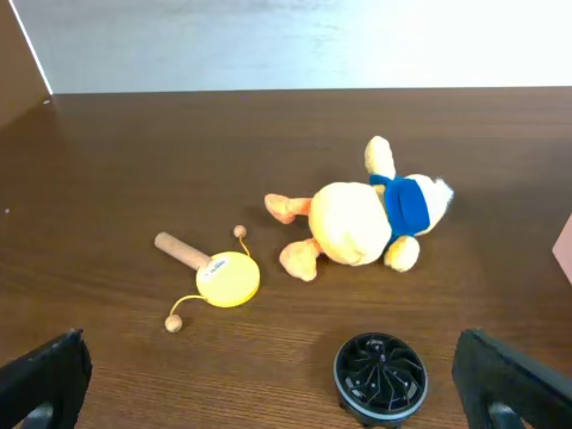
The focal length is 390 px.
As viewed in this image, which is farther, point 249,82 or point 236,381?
point 249,82

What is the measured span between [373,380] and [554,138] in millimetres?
387

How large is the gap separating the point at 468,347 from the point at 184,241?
29.9 centimetres

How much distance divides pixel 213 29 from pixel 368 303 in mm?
479

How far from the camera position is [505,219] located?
0.348 meters

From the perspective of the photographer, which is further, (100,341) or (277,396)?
(100,341)

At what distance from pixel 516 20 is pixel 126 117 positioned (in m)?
0.559

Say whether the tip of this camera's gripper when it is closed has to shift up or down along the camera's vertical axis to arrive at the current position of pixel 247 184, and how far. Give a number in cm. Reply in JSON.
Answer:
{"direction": "up", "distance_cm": 6.7}

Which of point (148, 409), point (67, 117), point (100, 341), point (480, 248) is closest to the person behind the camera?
point (148, 409)

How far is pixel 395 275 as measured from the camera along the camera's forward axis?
12.09 inches

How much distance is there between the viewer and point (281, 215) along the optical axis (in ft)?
1.075

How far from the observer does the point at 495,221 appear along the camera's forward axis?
34.8 cm

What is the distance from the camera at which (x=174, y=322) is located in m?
0.280

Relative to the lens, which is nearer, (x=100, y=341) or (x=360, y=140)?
(x=100, y=341)

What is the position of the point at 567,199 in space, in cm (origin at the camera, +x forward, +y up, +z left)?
(36.2, 1.4, -26.0)

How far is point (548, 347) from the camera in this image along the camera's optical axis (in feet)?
0.826

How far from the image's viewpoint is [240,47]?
586 millimetres

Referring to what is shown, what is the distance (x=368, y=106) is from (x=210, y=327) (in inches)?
15.46

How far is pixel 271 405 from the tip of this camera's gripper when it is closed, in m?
0.162

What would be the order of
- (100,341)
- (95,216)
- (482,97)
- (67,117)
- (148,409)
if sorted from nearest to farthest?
(148,409)
(100,341)
(95,216)
(482,97)
(67,117)

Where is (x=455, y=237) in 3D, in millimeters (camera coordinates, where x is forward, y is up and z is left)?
(335, -20, -145)

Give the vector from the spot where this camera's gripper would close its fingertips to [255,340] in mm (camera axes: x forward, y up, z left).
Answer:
(175, -54, 18)

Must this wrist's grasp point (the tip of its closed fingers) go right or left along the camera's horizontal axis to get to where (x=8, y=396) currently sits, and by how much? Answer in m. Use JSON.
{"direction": "left", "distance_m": 0.045}

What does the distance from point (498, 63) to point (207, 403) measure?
0.568 meters

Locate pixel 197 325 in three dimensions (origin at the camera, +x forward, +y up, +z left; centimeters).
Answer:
(28.3, -8.2, 6.6)

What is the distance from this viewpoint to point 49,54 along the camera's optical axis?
64.0 cm

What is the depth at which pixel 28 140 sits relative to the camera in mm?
551
